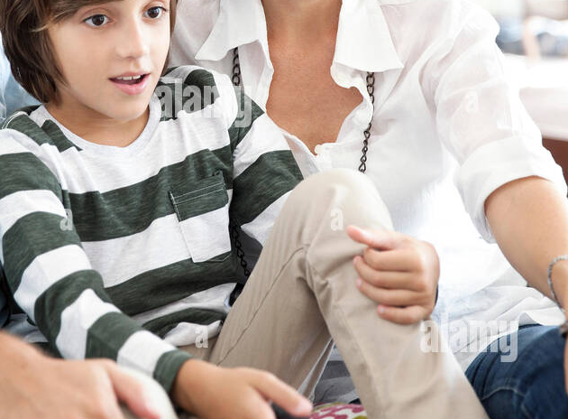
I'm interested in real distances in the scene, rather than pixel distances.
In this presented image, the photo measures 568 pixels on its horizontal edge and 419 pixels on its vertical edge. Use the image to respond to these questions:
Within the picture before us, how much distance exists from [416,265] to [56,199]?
1.31 ft

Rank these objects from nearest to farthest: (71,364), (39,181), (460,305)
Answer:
(71,364), (39,181), (460,305)

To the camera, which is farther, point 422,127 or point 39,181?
point 422,127

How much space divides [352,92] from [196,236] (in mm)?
354

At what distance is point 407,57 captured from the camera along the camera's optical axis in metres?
1.55

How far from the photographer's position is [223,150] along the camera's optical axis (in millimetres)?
1407

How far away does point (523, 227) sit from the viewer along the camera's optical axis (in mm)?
1311

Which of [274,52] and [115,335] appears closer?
[115,335]

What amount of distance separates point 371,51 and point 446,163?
19 centimetres

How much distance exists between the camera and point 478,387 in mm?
1308

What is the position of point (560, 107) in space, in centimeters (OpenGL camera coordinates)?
(95, 35, -400)

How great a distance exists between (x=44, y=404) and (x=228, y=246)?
1.42 feet

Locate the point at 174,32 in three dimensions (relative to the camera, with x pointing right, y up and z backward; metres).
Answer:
(-0.16, 0.26, -1.64)

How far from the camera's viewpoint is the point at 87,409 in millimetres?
983

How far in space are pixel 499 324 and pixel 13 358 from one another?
647mm

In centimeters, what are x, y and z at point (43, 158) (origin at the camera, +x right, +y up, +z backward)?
(-28, 6, -129)

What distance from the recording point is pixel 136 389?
1.01 meters

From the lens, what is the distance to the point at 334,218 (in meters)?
1.20

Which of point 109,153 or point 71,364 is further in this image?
point 109,153

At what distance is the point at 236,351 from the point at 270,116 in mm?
422

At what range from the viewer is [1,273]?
54.4 inches

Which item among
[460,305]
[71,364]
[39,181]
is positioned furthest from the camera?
[460,305]

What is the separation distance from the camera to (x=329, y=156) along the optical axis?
5.03 ft
